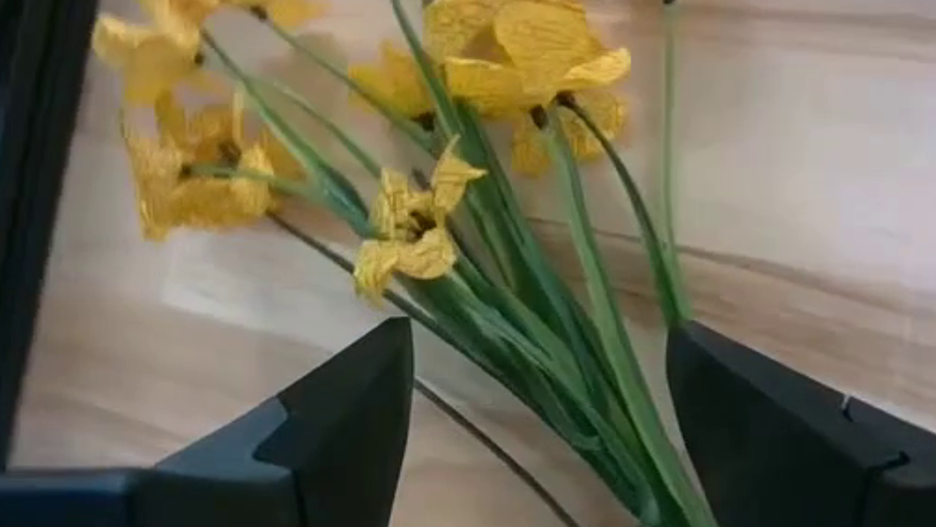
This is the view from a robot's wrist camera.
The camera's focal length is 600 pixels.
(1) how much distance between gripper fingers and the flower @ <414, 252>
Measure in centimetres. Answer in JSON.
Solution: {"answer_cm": 2.9}
